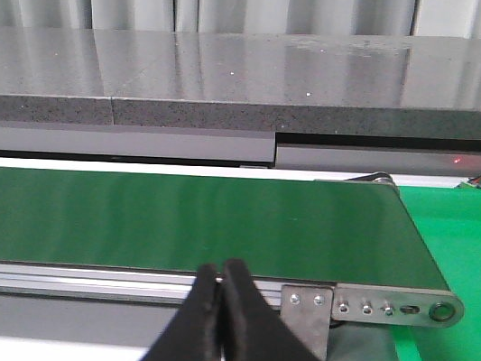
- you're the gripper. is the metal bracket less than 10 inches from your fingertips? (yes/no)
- yes
